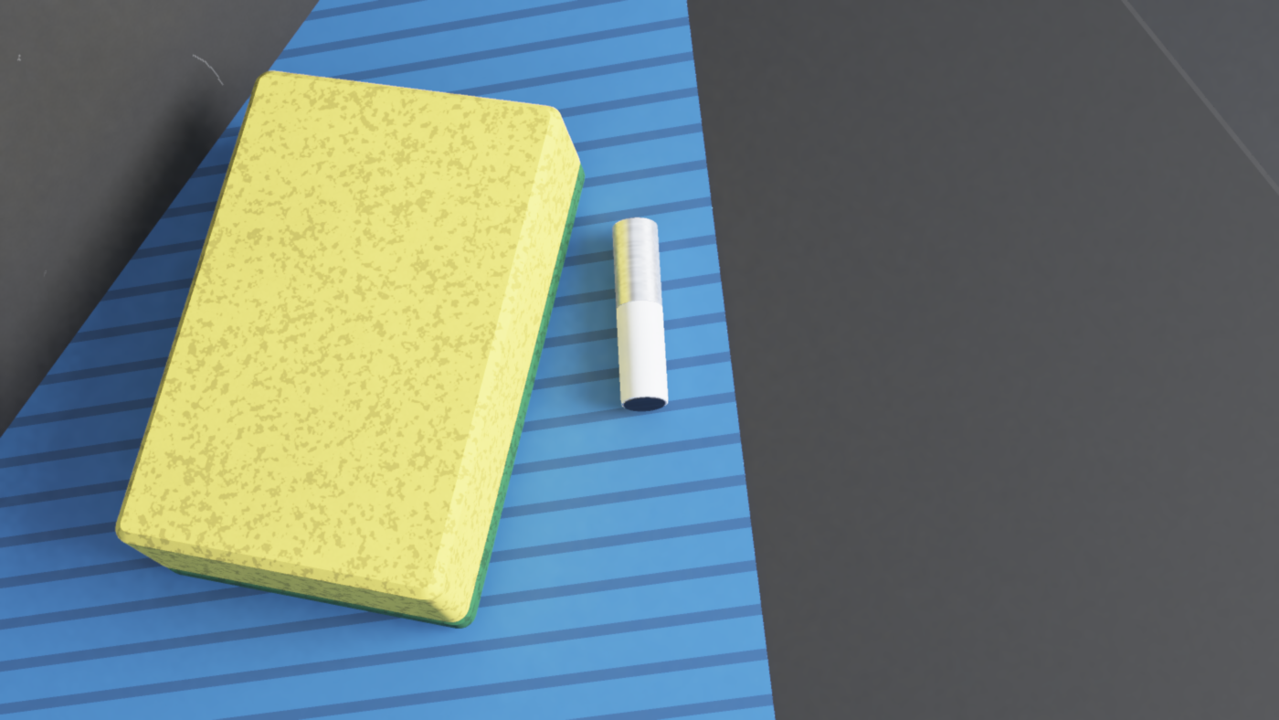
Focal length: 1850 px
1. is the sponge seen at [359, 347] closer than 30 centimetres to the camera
No.
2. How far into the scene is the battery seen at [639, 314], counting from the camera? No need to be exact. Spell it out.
Forty-two centimetres.
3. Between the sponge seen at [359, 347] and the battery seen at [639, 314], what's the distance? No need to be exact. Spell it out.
Six centimetres.
